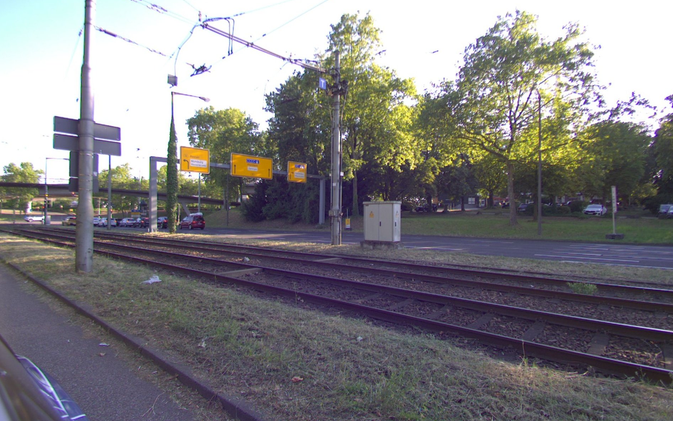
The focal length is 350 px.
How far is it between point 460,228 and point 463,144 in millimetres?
7485

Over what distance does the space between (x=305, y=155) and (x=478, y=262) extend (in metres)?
38.3

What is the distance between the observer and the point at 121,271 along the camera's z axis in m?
8.66

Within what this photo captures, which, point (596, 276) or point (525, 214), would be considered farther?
point (525, 214)

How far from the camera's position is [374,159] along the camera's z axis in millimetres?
43102

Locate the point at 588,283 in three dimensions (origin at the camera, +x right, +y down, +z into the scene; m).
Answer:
(5.28, 1.49, 7.52)

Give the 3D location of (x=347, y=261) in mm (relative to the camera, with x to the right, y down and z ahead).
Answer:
(345, 1658, 11755)

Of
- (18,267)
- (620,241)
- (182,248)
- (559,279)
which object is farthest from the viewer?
(620,241)

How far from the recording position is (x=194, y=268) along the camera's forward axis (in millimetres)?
10233

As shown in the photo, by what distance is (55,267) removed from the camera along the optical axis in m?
8.94

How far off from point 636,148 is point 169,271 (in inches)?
1082

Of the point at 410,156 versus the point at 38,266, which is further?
the point at 410,156

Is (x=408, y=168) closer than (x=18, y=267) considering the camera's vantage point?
No

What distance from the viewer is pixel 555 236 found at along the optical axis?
966 inches

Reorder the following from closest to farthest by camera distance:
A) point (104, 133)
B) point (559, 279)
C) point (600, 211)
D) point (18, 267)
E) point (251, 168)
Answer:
point (559, 279) < point (104, 133) < point (18, 267) < point (251, 168) < point (600, 211)

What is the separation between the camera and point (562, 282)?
786 centimetres

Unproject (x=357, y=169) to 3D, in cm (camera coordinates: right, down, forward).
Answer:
(240, -462, 4125)

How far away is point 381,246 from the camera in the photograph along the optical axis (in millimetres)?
13082

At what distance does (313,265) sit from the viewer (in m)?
10.8

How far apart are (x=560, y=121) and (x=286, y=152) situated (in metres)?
30.9

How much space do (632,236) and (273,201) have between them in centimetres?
4162

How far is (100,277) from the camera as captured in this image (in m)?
7.41

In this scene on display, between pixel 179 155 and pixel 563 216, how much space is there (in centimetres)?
4298
